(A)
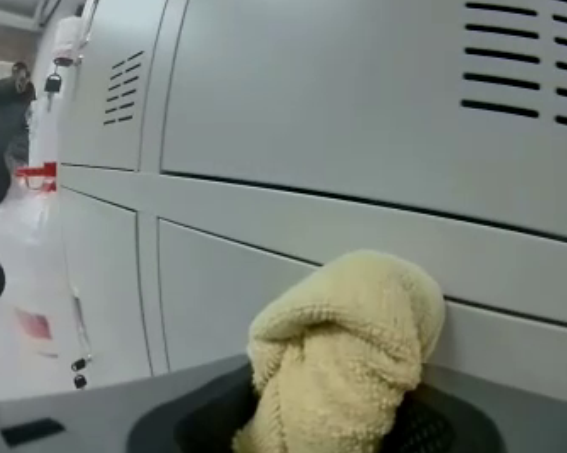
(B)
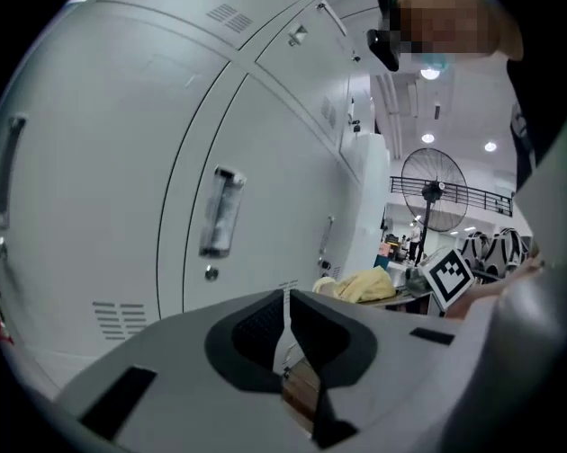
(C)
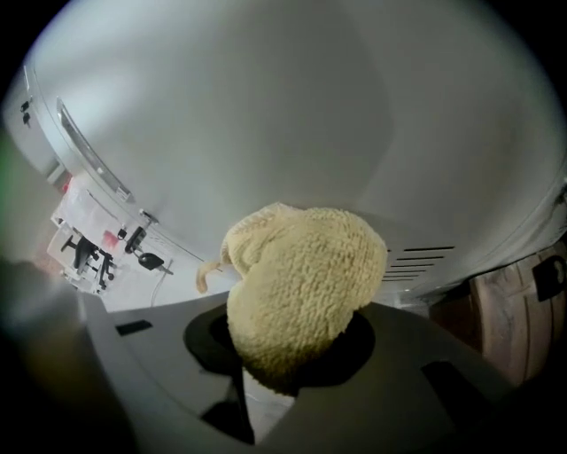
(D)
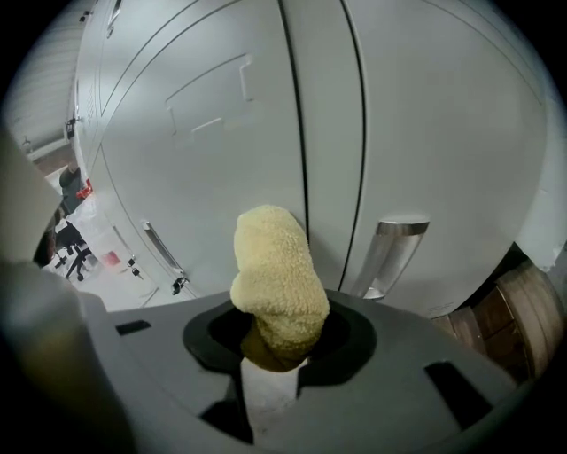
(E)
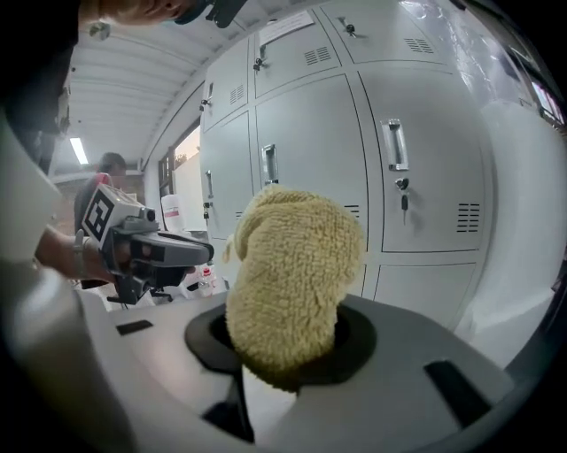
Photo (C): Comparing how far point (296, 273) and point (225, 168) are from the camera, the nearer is point (225, 168).
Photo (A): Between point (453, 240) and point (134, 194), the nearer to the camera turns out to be point (453, 240).
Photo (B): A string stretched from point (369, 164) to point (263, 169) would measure 61 cm.
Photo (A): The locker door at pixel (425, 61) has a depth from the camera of 8 cm.
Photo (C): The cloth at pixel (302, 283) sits 6 cm from the camera.
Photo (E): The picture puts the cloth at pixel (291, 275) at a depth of 6 cm.
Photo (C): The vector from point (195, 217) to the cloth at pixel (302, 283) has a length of 7 cm.
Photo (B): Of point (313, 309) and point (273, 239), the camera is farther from point (273, 239).
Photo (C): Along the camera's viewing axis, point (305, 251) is 6 cm out.
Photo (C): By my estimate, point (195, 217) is 7 cm from the camera.
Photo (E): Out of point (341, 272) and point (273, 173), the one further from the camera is point (273, 173).
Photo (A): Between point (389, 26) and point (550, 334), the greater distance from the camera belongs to point (389, 26).
